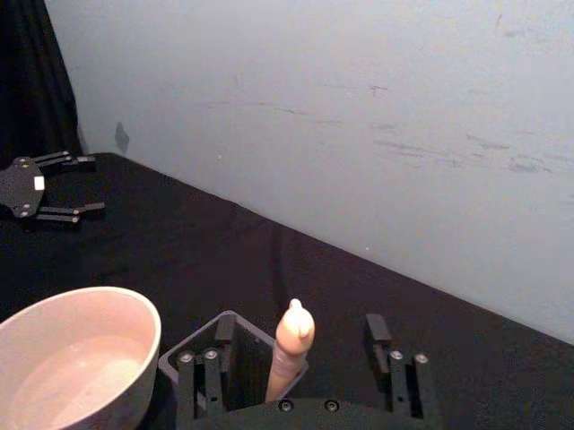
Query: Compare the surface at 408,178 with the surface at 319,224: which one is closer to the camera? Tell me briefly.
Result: The surface at 408,178.
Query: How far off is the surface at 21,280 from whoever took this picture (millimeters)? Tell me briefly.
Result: The camera is 424 mm from the surface at 21,280.
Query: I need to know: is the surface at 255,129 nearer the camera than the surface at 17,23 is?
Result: Yep.
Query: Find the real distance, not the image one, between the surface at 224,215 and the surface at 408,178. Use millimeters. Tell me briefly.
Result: I get 294 mm.
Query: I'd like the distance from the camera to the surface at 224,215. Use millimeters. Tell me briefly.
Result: Maybe 569 mm.
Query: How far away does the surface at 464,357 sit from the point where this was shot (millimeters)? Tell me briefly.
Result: It's about 332 mm away.
